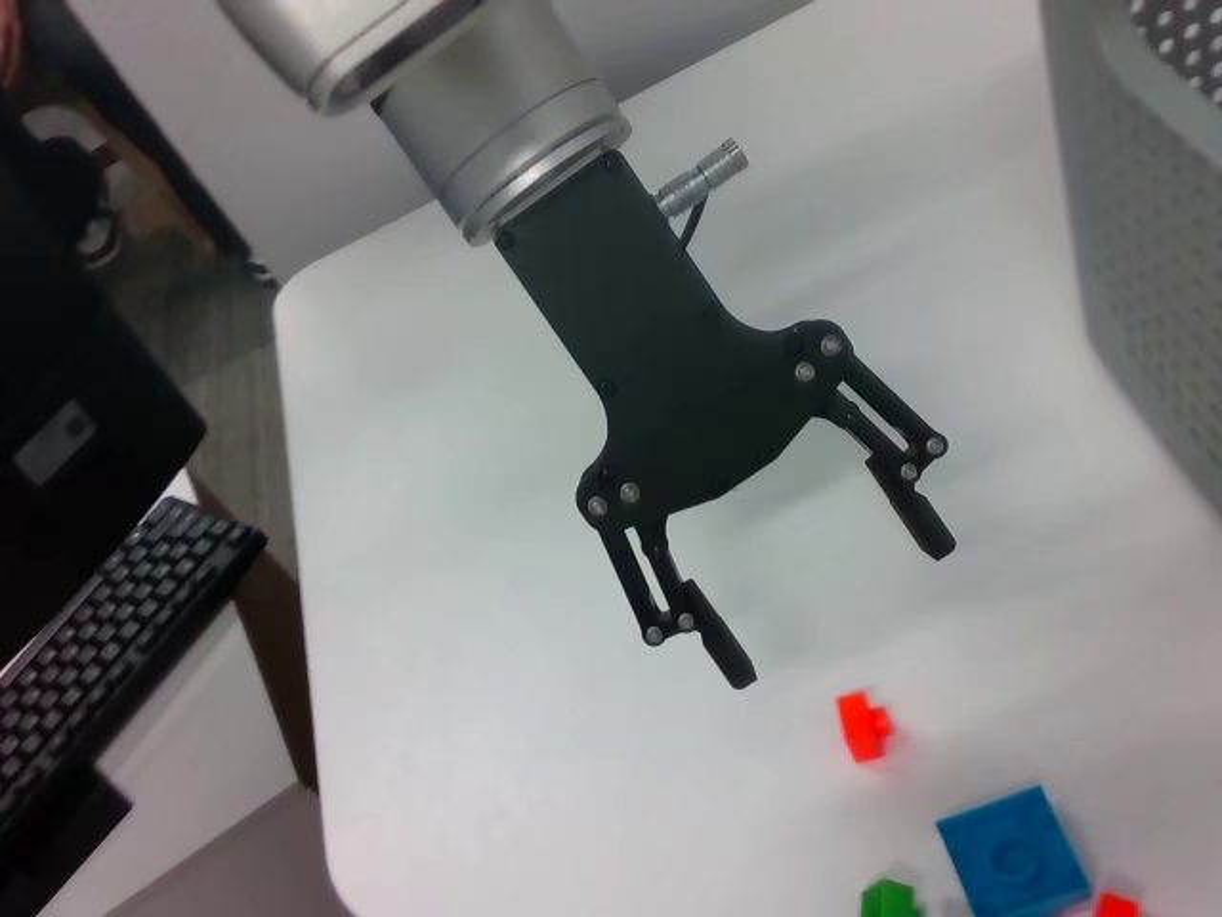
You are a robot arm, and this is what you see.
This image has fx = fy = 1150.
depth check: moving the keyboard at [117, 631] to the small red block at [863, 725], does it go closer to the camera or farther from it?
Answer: Closer
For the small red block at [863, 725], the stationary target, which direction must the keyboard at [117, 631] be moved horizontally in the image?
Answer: Right
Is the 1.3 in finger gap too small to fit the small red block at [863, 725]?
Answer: No
